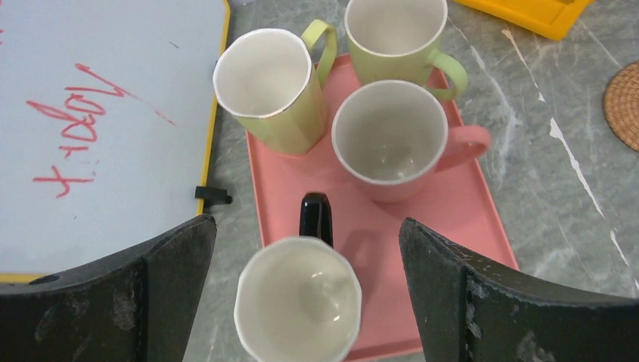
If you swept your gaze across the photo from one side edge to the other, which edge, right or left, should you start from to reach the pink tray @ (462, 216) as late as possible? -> left
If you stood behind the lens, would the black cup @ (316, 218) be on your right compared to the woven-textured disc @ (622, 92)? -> no
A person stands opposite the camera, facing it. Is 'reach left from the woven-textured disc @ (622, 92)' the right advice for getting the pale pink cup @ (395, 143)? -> no
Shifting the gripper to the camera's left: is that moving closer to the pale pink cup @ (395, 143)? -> no
